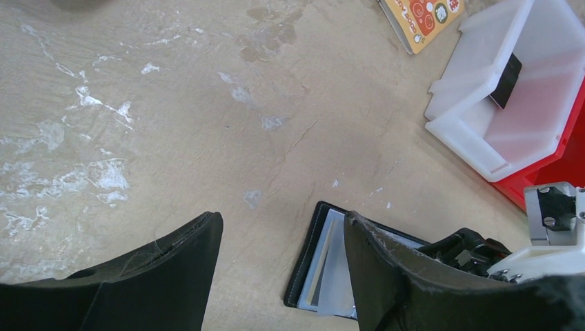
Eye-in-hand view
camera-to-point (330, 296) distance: 29.0 cm.
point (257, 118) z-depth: 26.4 cm.
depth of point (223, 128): 25.3 cm.
